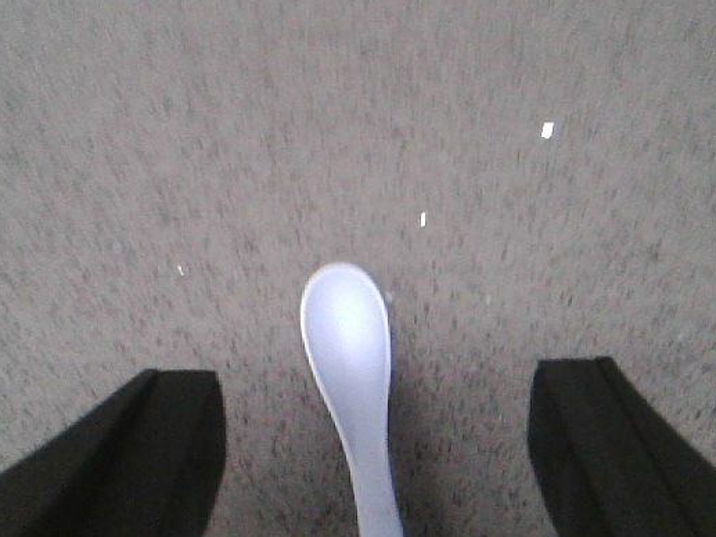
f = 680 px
camera-to-surface at x=395, y=447 distance: 11.0 in
less depth (the surface at x=499, y=494 vs the surface at x=571, y=96): The surface at x=499, y=494
the surface at x=277, y=529 depth value: 10.6 in
